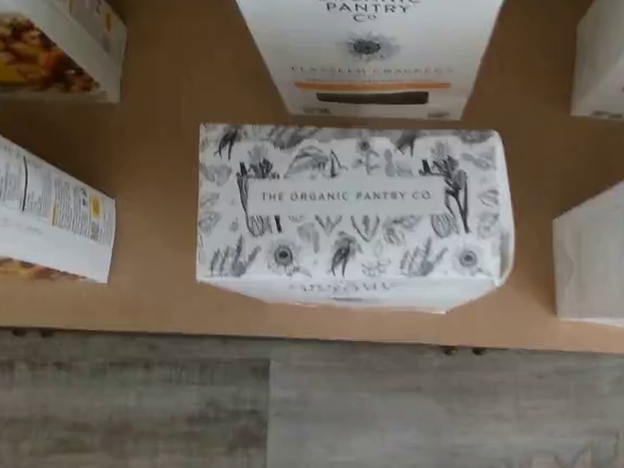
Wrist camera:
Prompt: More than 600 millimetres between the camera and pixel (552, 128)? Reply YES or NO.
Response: NO

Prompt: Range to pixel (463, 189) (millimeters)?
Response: Close to 241 millimetres.

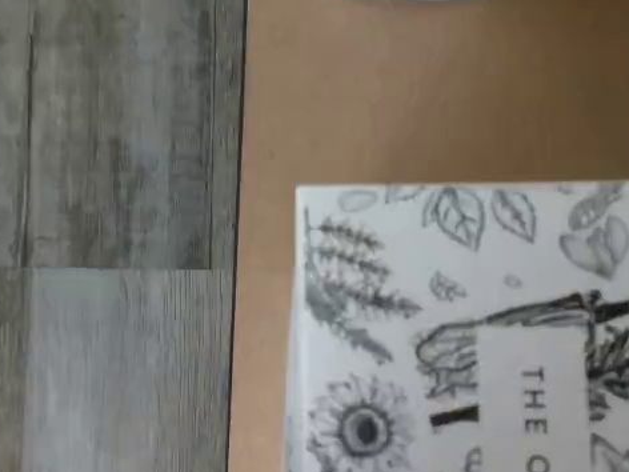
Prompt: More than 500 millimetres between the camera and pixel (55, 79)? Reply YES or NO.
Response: NO

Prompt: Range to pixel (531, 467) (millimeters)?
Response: Close to 109 millimetres.

